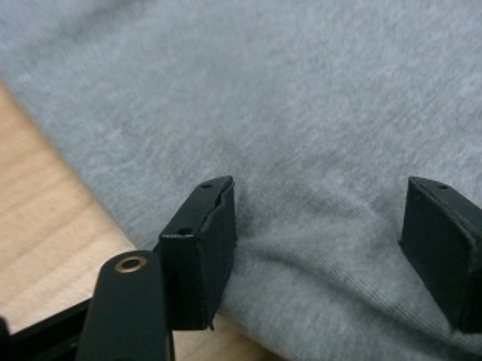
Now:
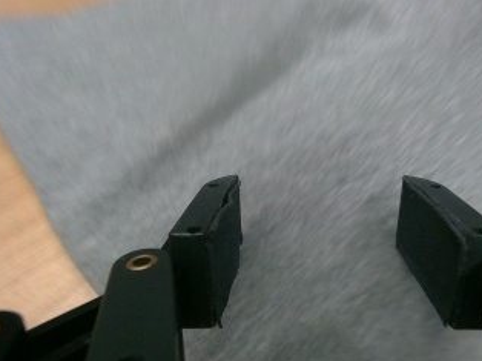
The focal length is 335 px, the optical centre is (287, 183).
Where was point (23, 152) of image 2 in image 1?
[21, 88]
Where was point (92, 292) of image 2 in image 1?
[96, 216]
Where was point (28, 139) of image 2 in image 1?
[25, 76]
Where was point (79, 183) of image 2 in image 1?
[79, 118]
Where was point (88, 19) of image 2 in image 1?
out of view
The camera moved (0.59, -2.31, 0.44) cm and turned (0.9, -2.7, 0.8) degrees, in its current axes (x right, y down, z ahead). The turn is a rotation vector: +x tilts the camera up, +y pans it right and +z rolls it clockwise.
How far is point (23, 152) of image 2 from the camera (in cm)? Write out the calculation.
Same point in image 1: (21, 88)
Lens distortion: small
Without the rotation = (21, 88) rotated by (-0.9, 2.7, -0.8) degrees = (46, 100)
Disparity in y = 100 − 152 = -52 px
Pixels from centre = 100 − 183 = -83 px
Depth = (focal length × move down − pixels from centre × move ahead) ÷ disparity = (335 × (-2.31) − (-83) × 0.44) ÷ (-52) = (-773.85 − (-36.52)) ÷ (-52) = -737.33 ÷ (-52) = 14.2 cm
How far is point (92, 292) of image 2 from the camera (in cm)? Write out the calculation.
Same point in image 1: (96, 216)
Lens distortion: small
Without the rotation = (96, 216) rotated by (-0.9, 2.7, -0.8) degrees = (117, 223)
Disparity in y = 223 − 292 = -69 px
Pixels from centre = 223 − 183 = 40 px
Depth = (focal length × move down − pixels from centre × move ahead) ÷ disparity = (335 × (-2.31) − 40 × 0.44) ÷ (-69) = (-773.85 − 17.6) ÷ (-69) = -791.45 ÷ (-69) = 11.5 cm
